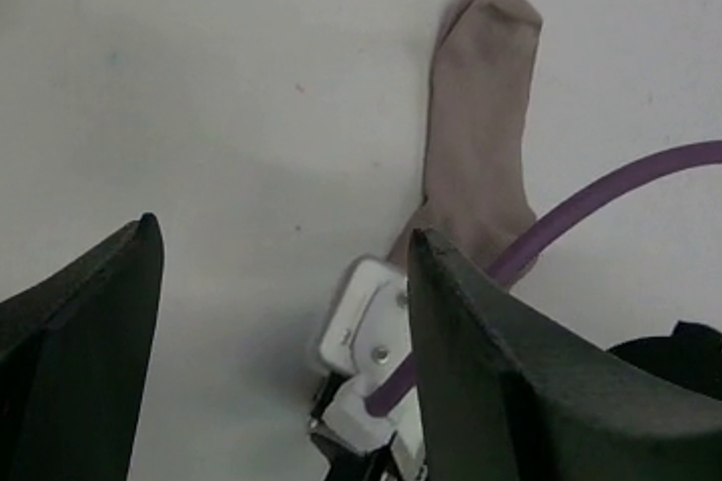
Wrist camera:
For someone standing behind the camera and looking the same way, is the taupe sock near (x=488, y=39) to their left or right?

Right.

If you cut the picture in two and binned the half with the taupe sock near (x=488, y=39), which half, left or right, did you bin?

Right.

